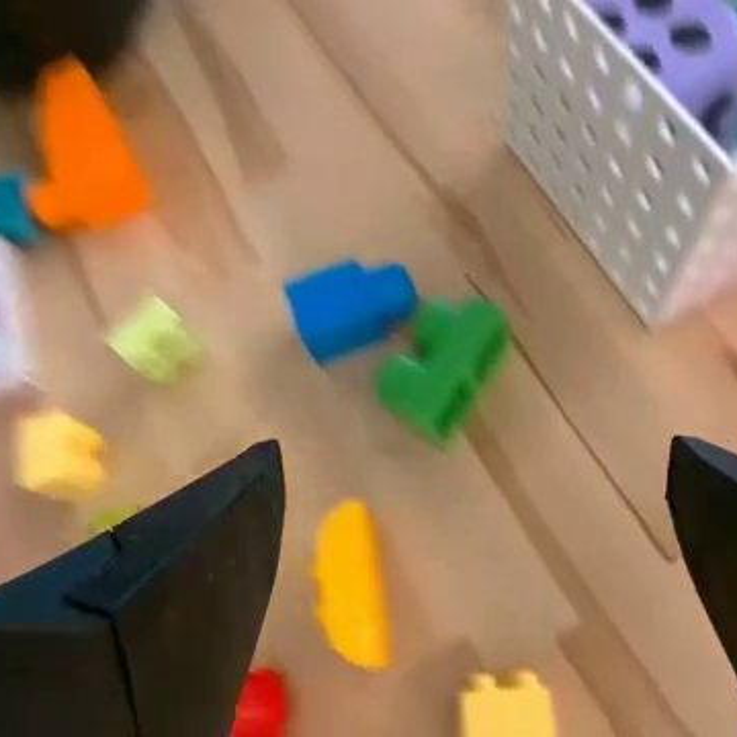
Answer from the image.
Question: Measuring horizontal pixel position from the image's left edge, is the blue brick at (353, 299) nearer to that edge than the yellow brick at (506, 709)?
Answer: yes

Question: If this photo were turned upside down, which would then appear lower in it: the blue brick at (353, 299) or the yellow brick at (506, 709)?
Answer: the blue brick

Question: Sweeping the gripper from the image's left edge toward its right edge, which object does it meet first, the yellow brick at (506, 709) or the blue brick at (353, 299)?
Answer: the blue brick

